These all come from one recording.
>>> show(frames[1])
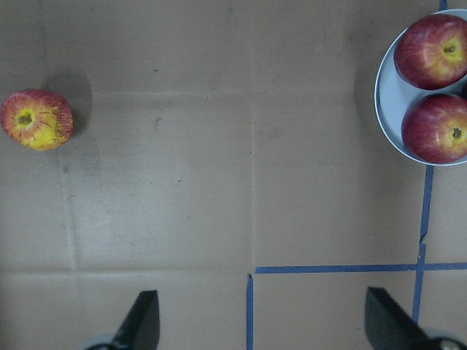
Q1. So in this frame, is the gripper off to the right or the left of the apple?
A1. right

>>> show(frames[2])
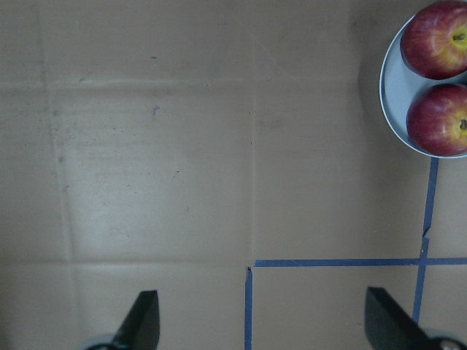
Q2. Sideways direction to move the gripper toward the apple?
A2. right

